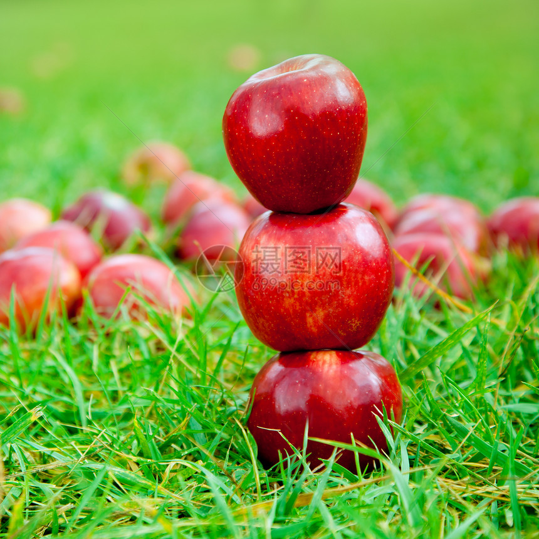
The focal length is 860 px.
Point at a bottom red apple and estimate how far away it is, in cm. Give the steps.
Pixel: (322, 403)
Endpoints: (249, 417), (400, 390)
Apparent size = sqrt((400 - 249)^2 + (417 - 390)^2) = 153 px
True size ≈ 7.4 cm
Distance = focal length * true size / apparent size = 860 * 7.4 / 153 = 41.6 cm
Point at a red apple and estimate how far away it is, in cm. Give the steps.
Pixel: (298, 133)
Endpoints: (279, 210), (316, 54)
Apparent size = sqrt((316 - 279)^2 + (210 - 54)^2) = 160 px
True size ≈ 7.5 cm
Distance = focal length * true size / apparent size = 860 * 7.5 / 160 = 40.3 cm
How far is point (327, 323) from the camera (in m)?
0.411
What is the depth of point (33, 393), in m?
0.490
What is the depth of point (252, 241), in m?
0.420
